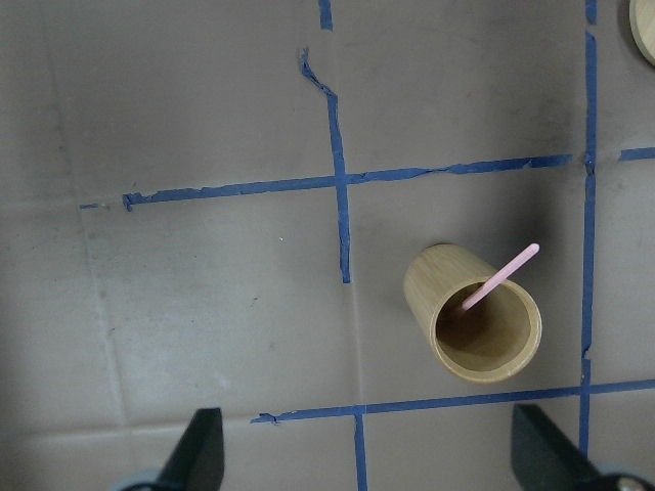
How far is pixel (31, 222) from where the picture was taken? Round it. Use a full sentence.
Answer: Pixel (31, 222) lies at roughly 45 centimeters from the camera.
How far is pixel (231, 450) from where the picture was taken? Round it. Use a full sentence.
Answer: Pixel (231, 450) lies at roughly 50 centimeters from the camera.
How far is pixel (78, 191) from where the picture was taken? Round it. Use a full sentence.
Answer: Pixel (78, 191) lies at roughly 45 centimeters from the camera.
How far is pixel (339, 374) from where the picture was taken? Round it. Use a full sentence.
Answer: Pixel (339, 374) lies at roughly 49 centimeters from the camera.
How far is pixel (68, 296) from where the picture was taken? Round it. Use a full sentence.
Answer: Pixel (68, 296) lies at roughly 47 centimeters from the camera.
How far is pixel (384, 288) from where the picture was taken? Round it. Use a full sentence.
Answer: Pixel (384, 288) lies at roughly 47 centimeters from the camera.
